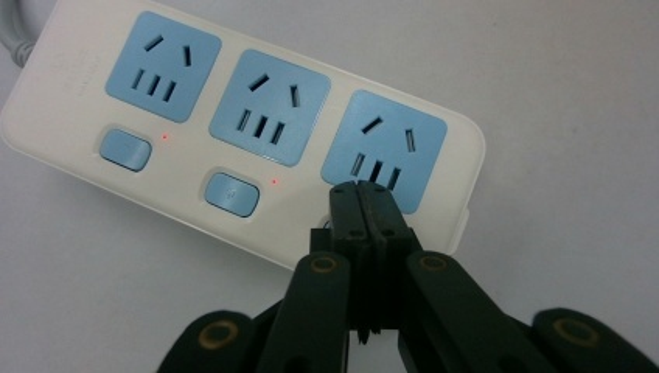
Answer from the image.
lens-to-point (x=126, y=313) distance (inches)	5
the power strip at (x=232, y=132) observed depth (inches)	5
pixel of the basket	Not in this picture.
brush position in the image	Not in this picture.
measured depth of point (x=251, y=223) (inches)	4
